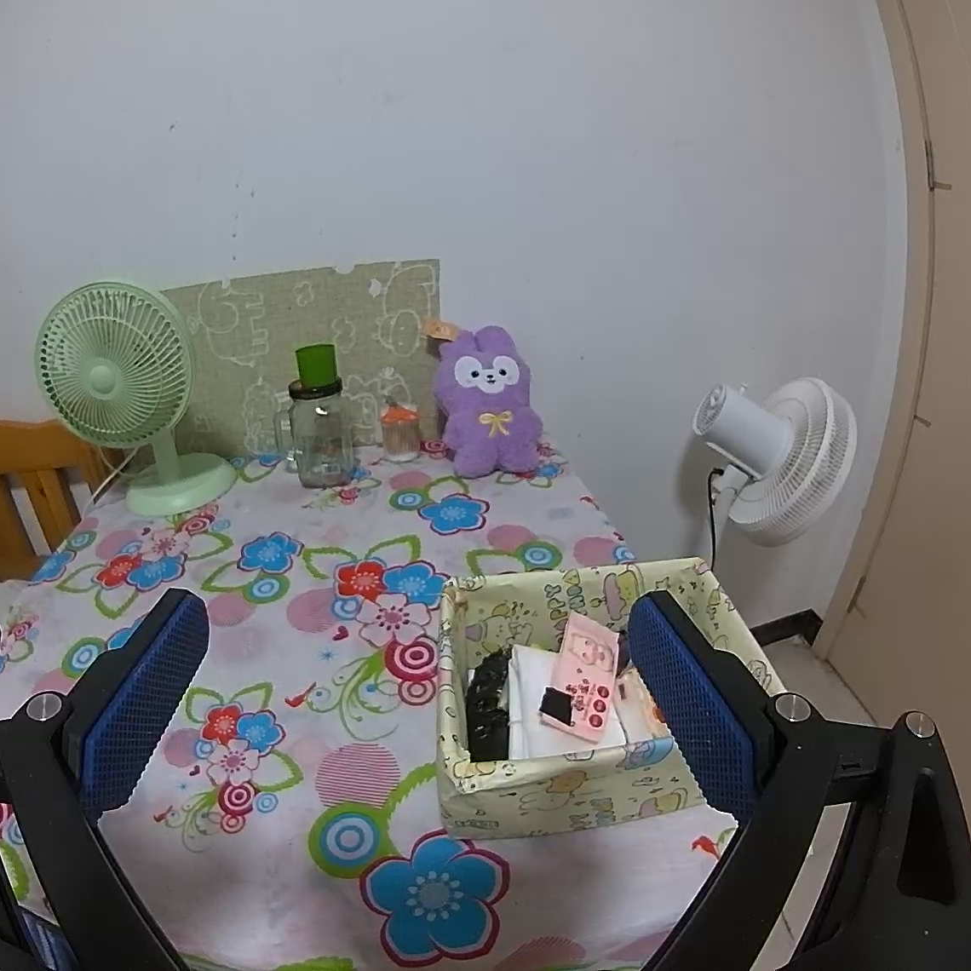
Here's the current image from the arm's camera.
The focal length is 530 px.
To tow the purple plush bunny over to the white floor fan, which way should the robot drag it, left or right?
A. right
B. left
A
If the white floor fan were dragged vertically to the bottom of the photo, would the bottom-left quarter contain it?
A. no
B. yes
A
